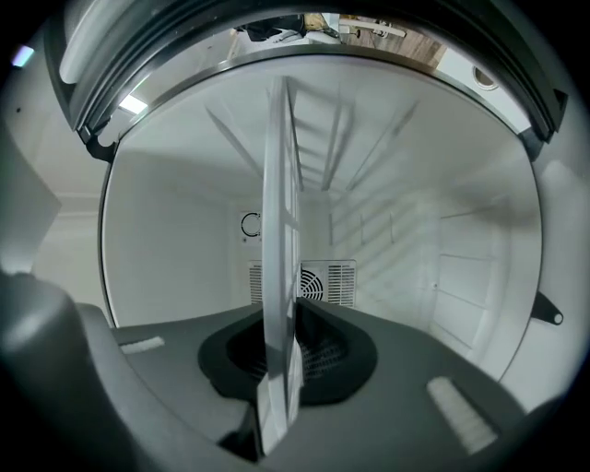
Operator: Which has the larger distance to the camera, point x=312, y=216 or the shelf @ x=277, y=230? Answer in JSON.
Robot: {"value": "point x=312, y=216"}
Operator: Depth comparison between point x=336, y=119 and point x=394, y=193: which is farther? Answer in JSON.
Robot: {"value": "point x=394, y=193"}
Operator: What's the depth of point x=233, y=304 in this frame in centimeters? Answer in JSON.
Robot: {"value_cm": 24.7}
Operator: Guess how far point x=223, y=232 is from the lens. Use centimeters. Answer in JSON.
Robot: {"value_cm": 24.0}
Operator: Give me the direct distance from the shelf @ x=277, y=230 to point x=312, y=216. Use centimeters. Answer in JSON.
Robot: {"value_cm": 18.8}
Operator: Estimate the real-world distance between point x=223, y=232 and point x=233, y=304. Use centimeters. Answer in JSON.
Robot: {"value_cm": 14.4}
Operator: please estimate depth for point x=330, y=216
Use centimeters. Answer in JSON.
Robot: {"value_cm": 24.4}
